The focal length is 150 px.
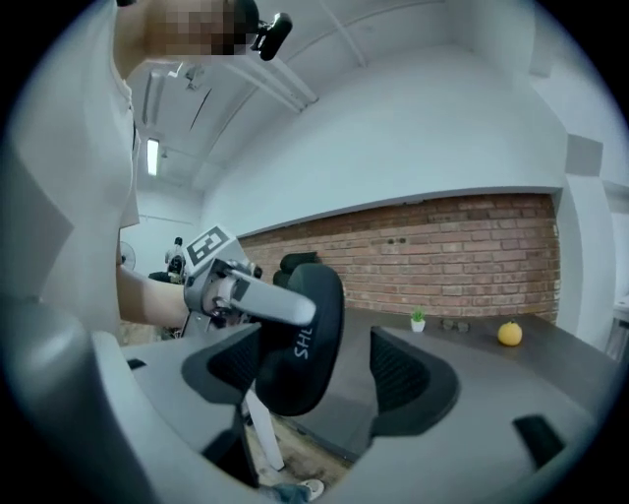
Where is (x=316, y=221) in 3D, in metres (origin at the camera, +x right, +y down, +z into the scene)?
(0.002, -0.252, 1.197)

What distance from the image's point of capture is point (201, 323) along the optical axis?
12.1 cm

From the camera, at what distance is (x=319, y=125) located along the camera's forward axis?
1.10m

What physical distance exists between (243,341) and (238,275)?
0.09 m

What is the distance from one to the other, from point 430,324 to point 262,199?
1.71m

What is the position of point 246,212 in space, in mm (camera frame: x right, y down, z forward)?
(-862, -497, 1683)

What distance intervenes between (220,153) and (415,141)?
9.862ft

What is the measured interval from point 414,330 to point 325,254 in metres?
0.76

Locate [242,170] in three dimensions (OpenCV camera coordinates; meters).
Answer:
(-1.117, -1.230, 1.927)

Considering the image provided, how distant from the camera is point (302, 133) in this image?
122.3 cm

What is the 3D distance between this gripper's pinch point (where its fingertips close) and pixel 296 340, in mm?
25

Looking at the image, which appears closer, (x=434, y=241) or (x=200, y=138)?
(x=434, y=241)

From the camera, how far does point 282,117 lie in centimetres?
148.5

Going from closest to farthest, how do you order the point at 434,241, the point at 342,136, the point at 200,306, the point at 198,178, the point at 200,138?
the point at 200,306
the point at 434,241
the point at 342,136
the point at 200,138
the point at 198,178

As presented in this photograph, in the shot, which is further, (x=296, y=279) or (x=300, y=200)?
(x=300, y=200)

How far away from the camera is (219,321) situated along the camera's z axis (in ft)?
0.46

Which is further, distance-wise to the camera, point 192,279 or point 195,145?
point 195,145

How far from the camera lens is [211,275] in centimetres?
13.7

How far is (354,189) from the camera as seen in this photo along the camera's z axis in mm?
878

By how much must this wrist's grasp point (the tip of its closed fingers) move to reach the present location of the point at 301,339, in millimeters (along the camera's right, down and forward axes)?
(-6, 19, 7)

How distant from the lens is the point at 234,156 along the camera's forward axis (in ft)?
7.40

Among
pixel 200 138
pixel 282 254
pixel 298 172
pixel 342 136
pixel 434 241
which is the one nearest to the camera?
pixel 434 241

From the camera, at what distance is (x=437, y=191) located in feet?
1.97

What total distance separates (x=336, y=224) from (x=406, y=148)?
686mm

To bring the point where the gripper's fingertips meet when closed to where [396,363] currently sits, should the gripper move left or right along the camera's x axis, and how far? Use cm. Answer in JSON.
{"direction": "right", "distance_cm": 4.6}

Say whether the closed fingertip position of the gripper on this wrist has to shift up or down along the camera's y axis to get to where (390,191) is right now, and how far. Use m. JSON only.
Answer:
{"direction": "up", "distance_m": 0.395}

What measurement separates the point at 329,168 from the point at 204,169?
3123 millimetres
